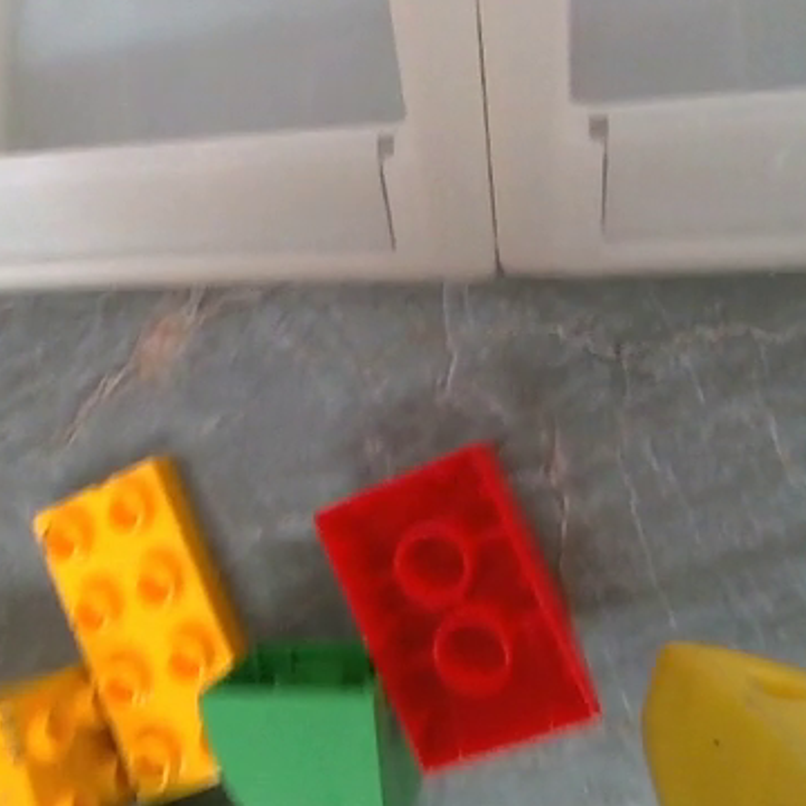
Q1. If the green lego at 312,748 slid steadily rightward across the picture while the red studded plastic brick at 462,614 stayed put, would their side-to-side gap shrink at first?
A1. yes

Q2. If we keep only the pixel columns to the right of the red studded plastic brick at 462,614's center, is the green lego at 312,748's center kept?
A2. no

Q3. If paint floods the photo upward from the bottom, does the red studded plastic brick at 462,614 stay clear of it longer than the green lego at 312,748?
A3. yes

